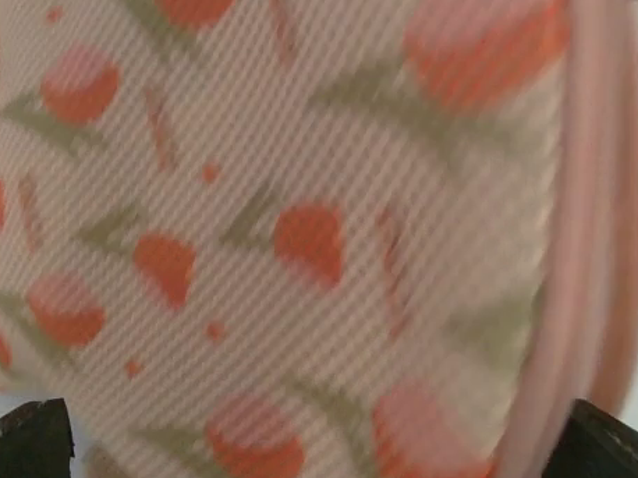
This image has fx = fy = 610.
Query: Is the peach-pink floral laundry bag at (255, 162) right of the gripper or left of it?
Result: That's left.
Query: Would the gripper still be short of the peach-pink floral laundry bag after advancing 20 mm in the direction it points?
Result: yes
Query: Homework: in the wrist camera image, how far above or below the gripper axis is the peach-pink floral laundry bag?
Result: Roughly 28 mm up.
